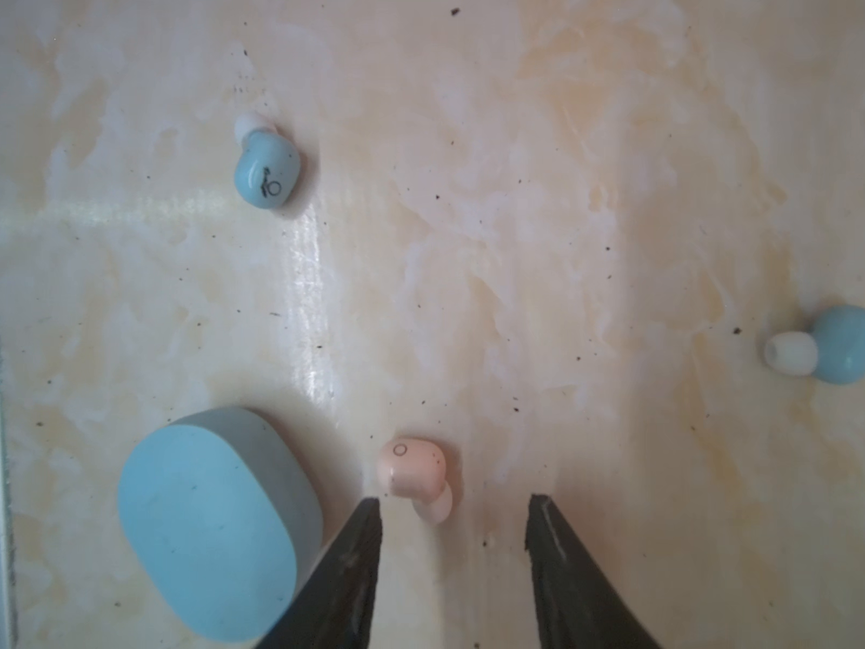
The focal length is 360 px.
(1) what sideways move puts the gripper in line with the shut blue case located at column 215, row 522 in inches?
Solution: left 2.5 inches
(2) I need to center on the pink bud. Shift left or right?
Solution: left
(3) tcp to the pink bud along the approach axis, how far
Report lengths in inches.
Solution: 0.7 inches
(4) Work out how far the shut blue case is from the camera's viewpoint. Report lengths in inches.
Solution: 3.8 inches
